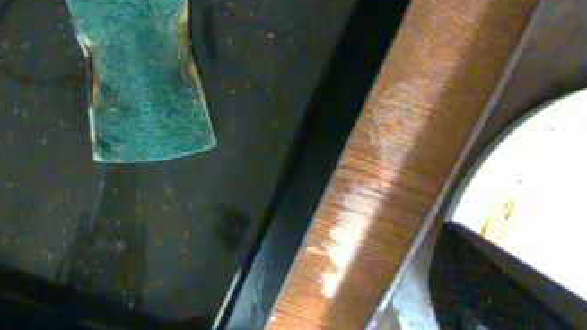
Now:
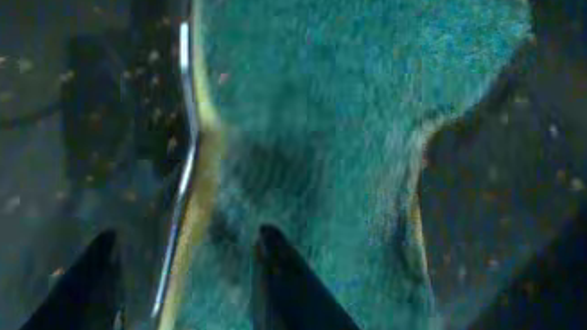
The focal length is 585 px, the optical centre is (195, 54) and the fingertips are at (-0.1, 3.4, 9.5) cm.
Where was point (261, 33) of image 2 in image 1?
out of view
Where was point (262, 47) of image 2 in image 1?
[90, 3]
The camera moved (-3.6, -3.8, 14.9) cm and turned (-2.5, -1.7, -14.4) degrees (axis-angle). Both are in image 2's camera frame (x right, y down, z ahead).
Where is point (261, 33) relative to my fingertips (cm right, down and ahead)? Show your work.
Match in image 1: out of view, so can't triangulate
Estimated depth ≈ 10.5 cm
Right of the camera = (x − centre x) × depth ÷ focal length = (261 − 195) × 10.5 ÷ 585 = 1.2 cm
Down from the camera = (y − centre y) × depth ÷ focal length = (33 − 54) × 10.5 ÷ 585 = -0.4 cm
From the fingertips = (right, down, depth) − fingertips = (1.2, -0.4, 10.5) − (-0.1, 3.4, 9.5) = (1.3, -3.8, 1.0) cm
Between the fingers? no
